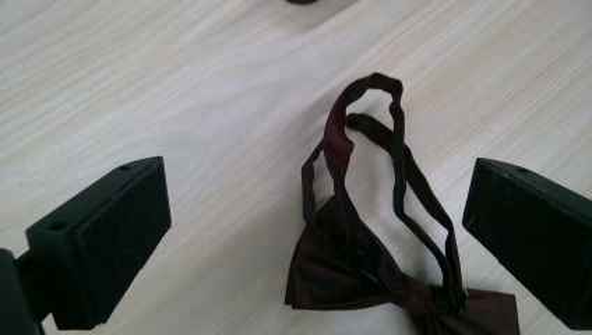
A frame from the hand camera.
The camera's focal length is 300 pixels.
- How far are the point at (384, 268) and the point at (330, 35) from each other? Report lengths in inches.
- approximately 5.4 in
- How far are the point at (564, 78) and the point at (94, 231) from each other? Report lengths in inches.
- approximately 10.3 in
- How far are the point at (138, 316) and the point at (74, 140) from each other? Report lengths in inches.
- approximately 3.8 in
